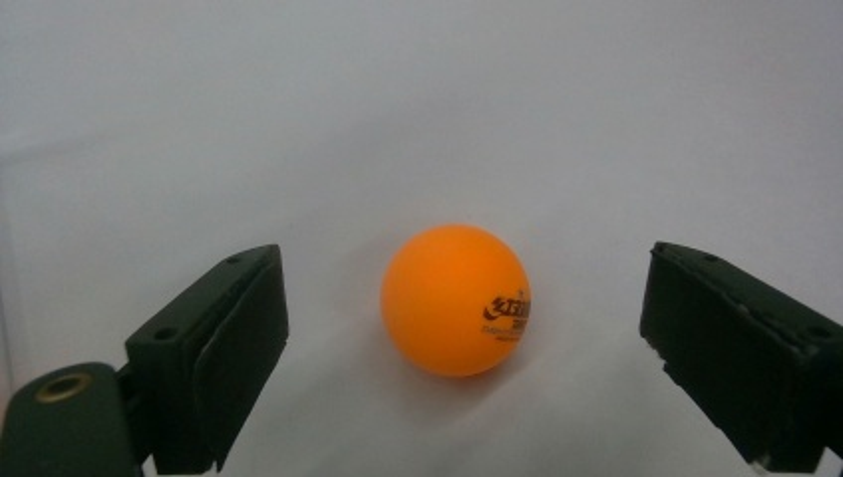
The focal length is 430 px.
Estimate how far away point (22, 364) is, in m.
0.12
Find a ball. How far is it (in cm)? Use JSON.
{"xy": [454, 299], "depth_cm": 10.1}
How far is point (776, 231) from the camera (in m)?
0.16
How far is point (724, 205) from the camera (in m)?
0.16
